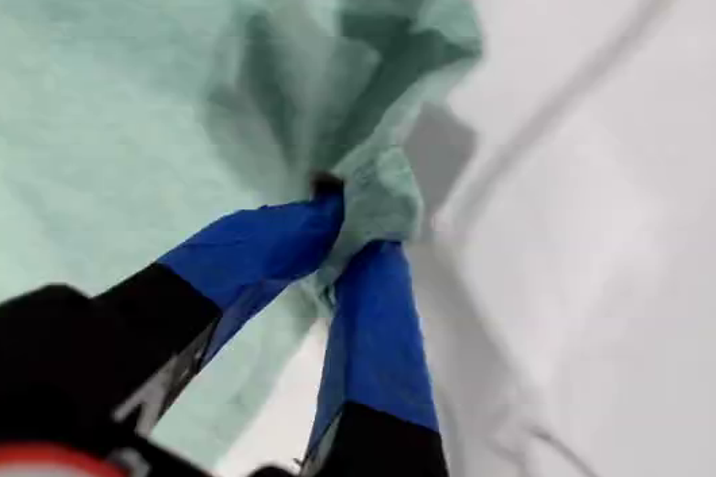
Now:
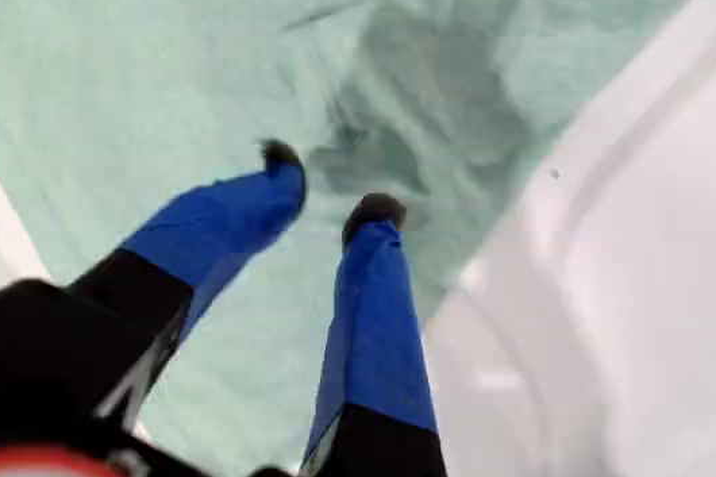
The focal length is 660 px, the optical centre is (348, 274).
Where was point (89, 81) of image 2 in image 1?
out of view
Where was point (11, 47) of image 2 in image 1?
out of view
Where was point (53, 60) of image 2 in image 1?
out of view
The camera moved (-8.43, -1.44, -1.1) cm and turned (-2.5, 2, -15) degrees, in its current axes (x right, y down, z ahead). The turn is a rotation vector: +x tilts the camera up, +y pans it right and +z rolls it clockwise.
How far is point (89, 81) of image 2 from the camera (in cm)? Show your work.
In image 1: out of view, so can't triangulate
Depth: about 35.1 cm
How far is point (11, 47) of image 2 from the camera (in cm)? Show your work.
In image 1: out of view, so can't triangulate
Depth: about 37.0 cm
